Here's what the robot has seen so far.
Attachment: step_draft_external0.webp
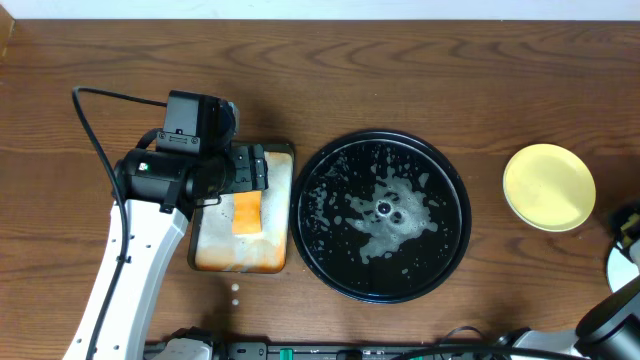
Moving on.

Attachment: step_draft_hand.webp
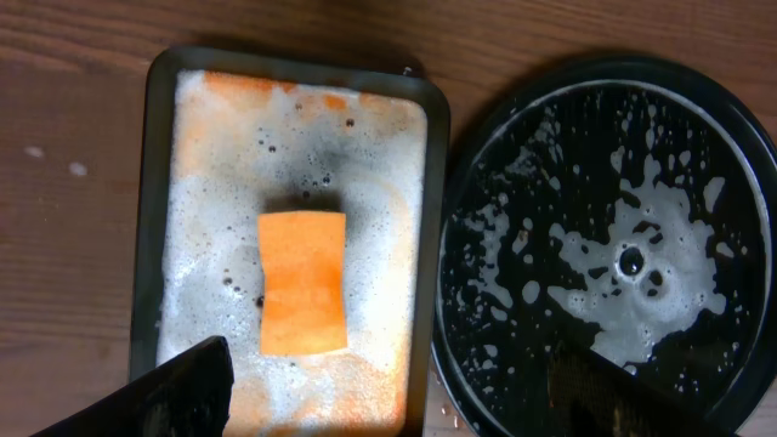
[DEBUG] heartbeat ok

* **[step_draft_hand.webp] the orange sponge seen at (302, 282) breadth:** 0.049 metres
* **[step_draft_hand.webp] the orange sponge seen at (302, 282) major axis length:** 0.094 metres
